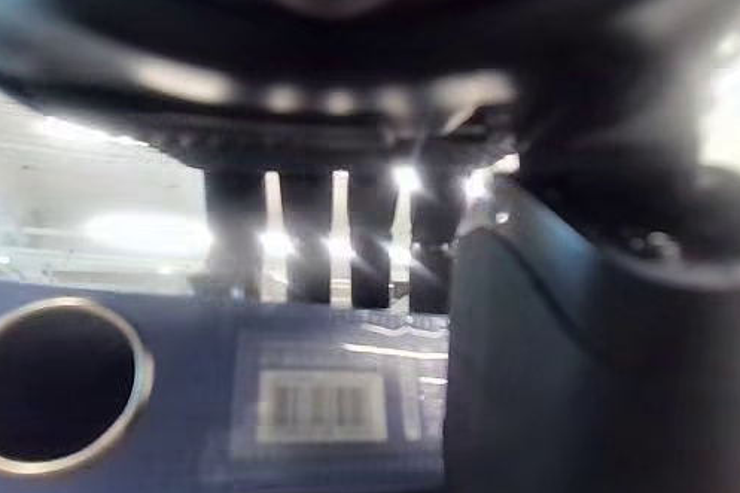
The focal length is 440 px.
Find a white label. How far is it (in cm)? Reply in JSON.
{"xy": [307, 405], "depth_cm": 6.7}
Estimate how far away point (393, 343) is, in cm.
7.8
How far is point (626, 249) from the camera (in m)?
0.048
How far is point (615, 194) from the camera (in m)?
0.055
